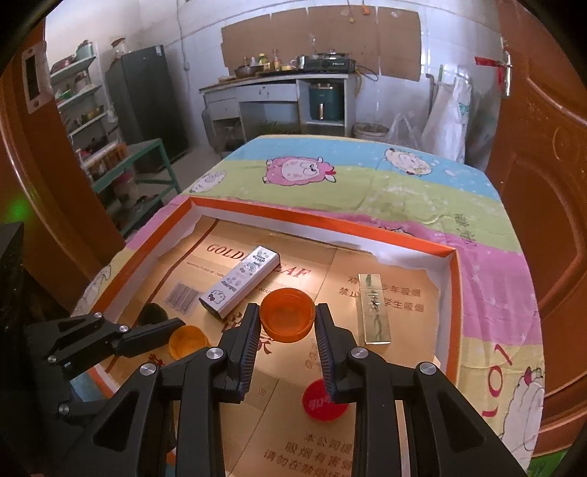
**The spot at pixel <363, 379> is how far from the spot at pixel <440, 232>?
A. 22.3 centimeters
B. 33.3 centimeters**
A. 22.3 centimeters

**Let me know the depth of the spot at pixel <197, 313>.
A. 2.7 centimeters
B. 17.7 centimeters
C. 9.5 centimeters
D. 5.1 centimeters**
B. 17.7 centimeters

**Nearer to camera: the spot at pixel <459, 288>, or the spot at pixel <187, 177>?
A. the spot at pixel <459, 288>
B. the spot at pixel <187, 177>**
A. the spot at pixel <459, 288>

**Measure how far the spot at pixel <171, 251> and the spot at pixel <197, 313> are from each other.
A. 29.0 centimeters
B. 14.2 centimeters
C. 9.9 centimeters
D. 20.3 centimeters**
C. 9.9 centimeters

**What distance is the spot at pixel <246, 110> from the camera at?
A. 154.5 centimeters
B. 50.3 centimeters
C. 28.7 centimeters
D. 88.2 centimeters**
A. 154.5 centimeters

**I'm trying to tell which is farther from the camera, the spot at pixel <440, 232> or the spot at pixel <363, 379>.
A. the spot at pixel <363, 379>
B. the spot at pixel <440, 232>**
B. the spot at pixel <440, 232>

**Report the depth value at the spot at pixel <171, 251>.
A. 12.4 centimeters
B. 23.8 centimeters**
B. 23.8 centimeters

